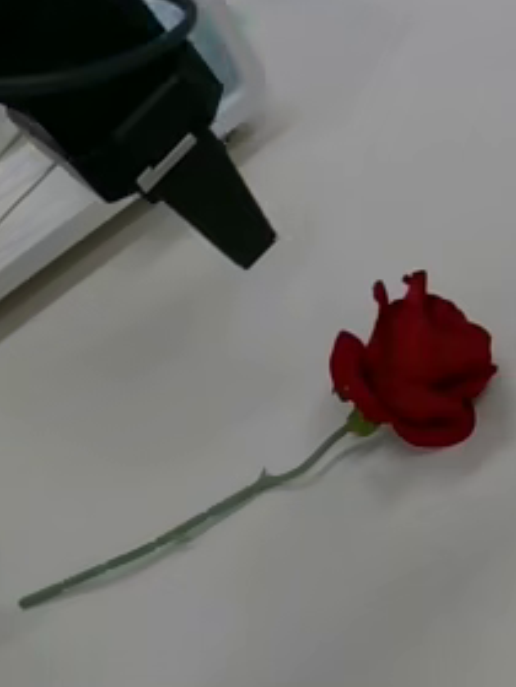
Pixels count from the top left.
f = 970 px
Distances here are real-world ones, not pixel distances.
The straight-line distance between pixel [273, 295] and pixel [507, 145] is 18.4 cm.
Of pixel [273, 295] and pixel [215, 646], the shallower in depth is pixel [215, 646].
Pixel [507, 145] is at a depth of 65.9 cm.
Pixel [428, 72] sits 76.4 cm from the camera.
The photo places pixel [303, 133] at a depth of 78.4 cm.
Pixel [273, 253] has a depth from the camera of 69.3 cm.
